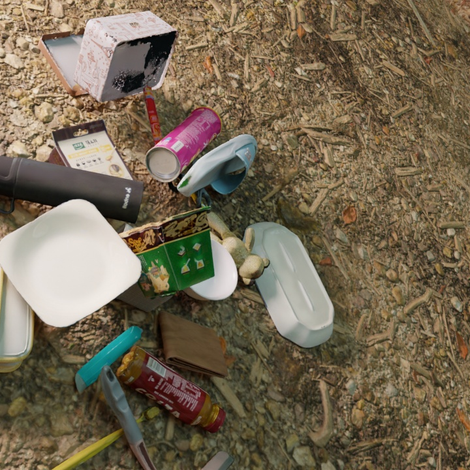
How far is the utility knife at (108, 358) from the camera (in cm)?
90.1
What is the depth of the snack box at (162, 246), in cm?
88.1
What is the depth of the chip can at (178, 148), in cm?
113.3
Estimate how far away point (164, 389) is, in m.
0.872
